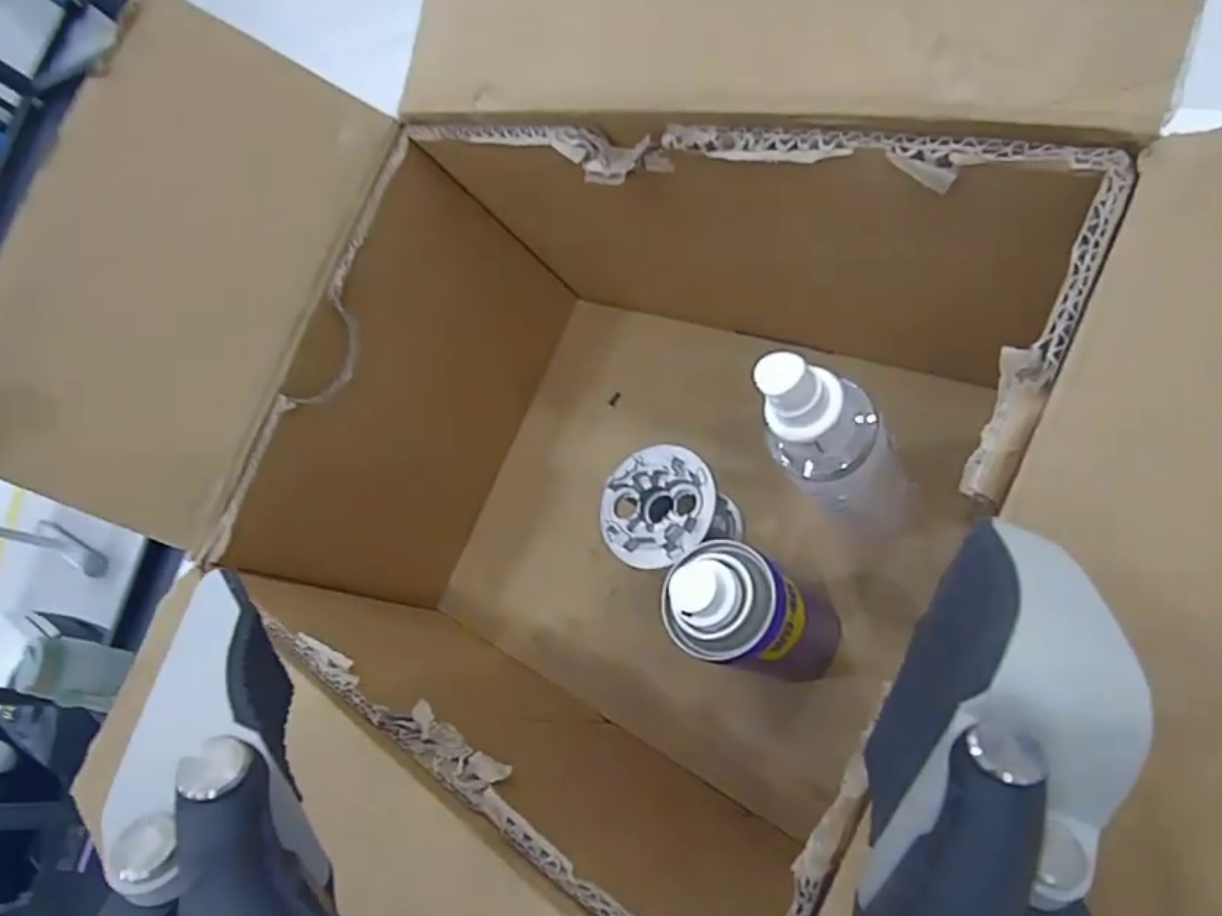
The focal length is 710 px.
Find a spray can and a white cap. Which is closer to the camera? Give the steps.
Spray can: at (733, 610), depth ≈ 23.9 cm
White cap: at (782, 379), depth ≈ 21.1 cm
Depths: 21.1 < 23.9
Closer: white cap
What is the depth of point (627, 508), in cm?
32.7
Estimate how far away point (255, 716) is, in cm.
8.6
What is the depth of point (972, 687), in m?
0.079
